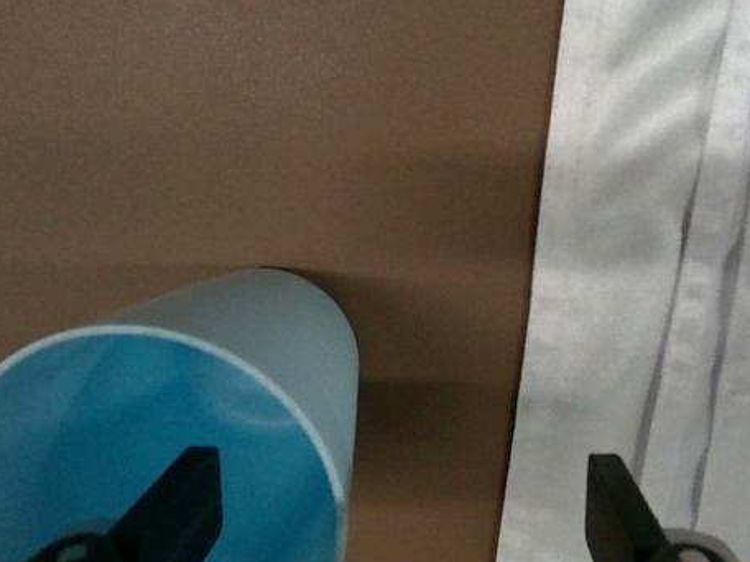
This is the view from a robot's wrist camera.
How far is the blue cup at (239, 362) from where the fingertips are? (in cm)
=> ~7.1 centimeters
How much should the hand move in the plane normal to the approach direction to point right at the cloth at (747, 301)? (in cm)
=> right 10.1 centimeters, up 4.2 centimeters
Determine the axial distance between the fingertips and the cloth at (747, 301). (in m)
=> ~0.029 meters
